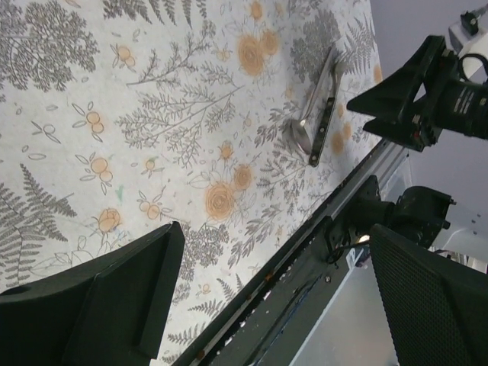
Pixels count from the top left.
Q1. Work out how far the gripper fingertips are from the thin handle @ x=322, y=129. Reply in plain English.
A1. approx 36.1 centimetres

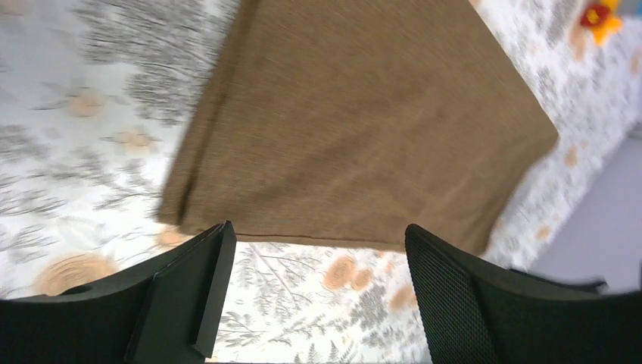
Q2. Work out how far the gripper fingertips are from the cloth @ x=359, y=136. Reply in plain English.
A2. approx 13.5 centimetres

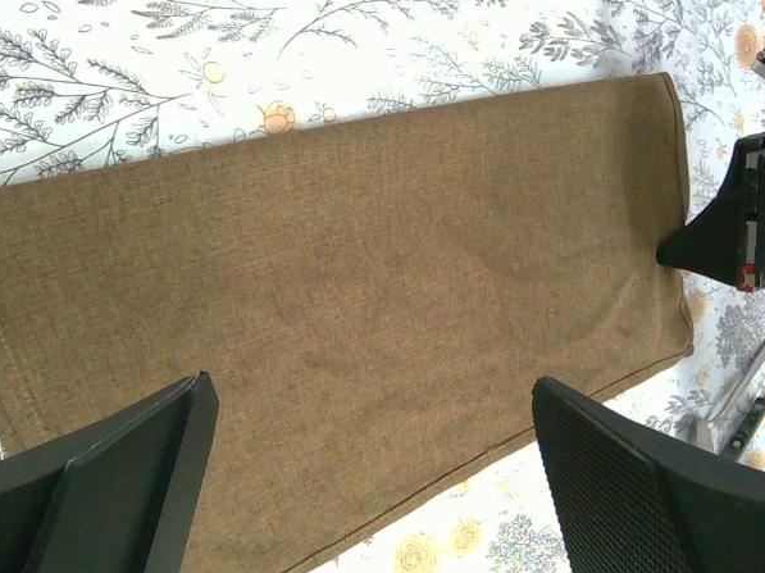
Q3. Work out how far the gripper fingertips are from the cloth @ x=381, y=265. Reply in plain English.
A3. approx 18.2 centimetres

